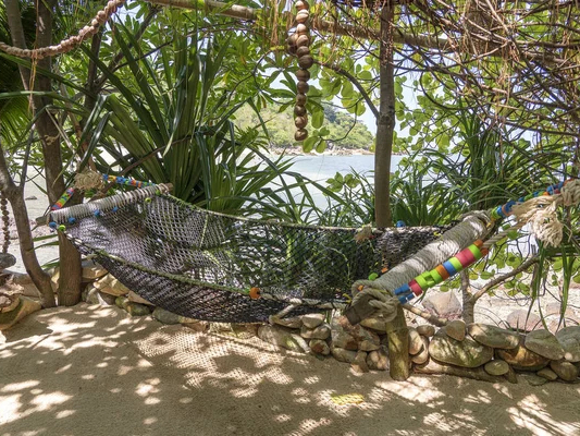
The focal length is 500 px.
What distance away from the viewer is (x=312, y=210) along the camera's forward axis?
7.05ft

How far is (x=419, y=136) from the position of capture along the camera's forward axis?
8.76 feet

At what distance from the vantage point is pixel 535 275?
167 cm

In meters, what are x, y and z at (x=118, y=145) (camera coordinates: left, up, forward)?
(0.67, 0.28, 1.95)

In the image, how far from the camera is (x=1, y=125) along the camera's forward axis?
2.11 meters

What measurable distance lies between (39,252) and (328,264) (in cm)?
286

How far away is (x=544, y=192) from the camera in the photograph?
1.00 m

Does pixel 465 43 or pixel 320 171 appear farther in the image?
pixel 320 171

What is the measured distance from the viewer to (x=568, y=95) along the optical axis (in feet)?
3.67

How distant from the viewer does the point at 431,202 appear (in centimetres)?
191

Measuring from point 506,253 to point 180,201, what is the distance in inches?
59.4

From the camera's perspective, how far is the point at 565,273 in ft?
5.12

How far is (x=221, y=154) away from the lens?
2.01 metres

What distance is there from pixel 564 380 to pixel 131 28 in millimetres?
2134

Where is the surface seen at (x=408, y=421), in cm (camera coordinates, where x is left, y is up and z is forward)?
(-33, -57, 139)

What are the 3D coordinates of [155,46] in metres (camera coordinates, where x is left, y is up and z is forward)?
(0.58, 0.74, 2.17)

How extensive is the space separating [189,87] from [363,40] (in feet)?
2.07

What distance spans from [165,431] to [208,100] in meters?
1.35

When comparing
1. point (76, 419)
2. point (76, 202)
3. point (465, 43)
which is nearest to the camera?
point (465, 43)

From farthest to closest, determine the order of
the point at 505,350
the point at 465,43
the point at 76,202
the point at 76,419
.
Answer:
the point at 76,202, the point at 505,350, the point at 76,419, the point at 465,43

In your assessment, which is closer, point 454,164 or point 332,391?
point 332,391

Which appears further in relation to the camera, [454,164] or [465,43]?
[454,164]

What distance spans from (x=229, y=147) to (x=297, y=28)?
3.50ft
